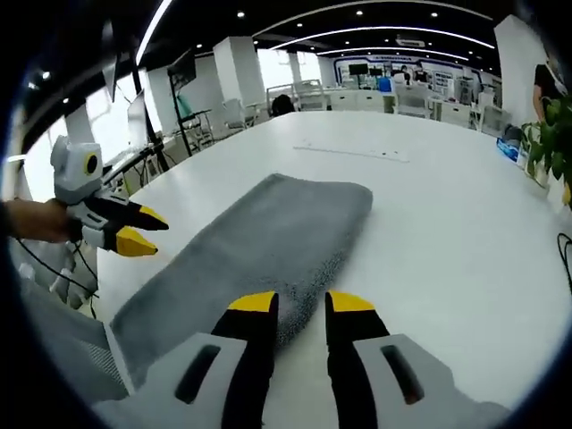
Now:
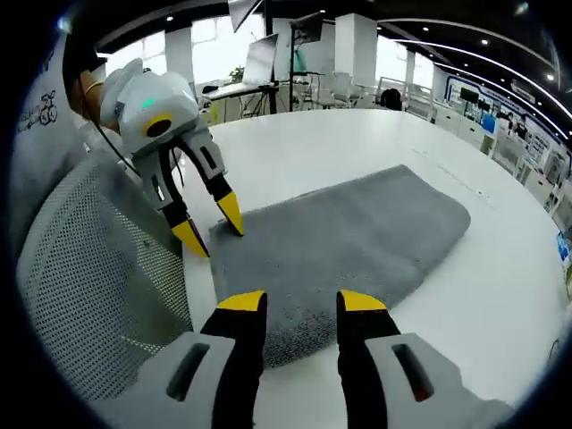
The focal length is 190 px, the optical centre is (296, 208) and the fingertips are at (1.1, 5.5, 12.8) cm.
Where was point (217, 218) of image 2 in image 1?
[127, 297]
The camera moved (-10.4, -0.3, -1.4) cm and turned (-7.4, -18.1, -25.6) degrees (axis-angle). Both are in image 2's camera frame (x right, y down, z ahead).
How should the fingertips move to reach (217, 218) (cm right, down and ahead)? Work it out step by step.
Match in image 1: (127, 297)
Lens distortion: too large to triangulate
Depth ≈ 24.8 cm
Right of the camera ≈ -10.9 cm
Down from the camera ≈ 1.3 cm
Offset = (right, down, depth) - fingertips = (-10.9, 1.3, 24.8) - (1.1, 5.5, 12.8) = (-12.0, -4.2, 12.0) cm
Between the fingers? no
